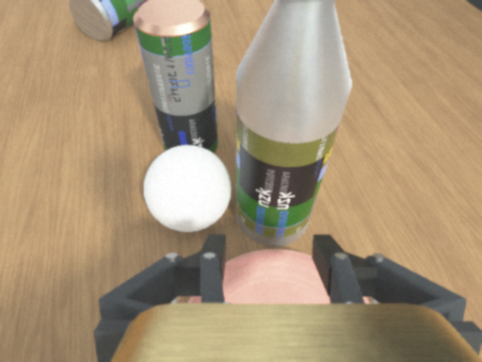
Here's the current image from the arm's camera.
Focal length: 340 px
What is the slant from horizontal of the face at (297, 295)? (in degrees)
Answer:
about 0 deg
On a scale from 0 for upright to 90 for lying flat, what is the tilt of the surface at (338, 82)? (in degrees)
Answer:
about 25 deg
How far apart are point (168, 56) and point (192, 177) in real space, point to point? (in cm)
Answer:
about 8.4 cm
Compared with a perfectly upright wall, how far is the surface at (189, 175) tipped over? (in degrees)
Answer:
about 67 deg
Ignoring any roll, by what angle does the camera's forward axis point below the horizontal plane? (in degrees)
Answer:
about 52 deg
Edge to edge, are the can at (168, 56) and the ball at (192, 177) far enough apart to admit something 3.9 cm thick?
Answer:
nope
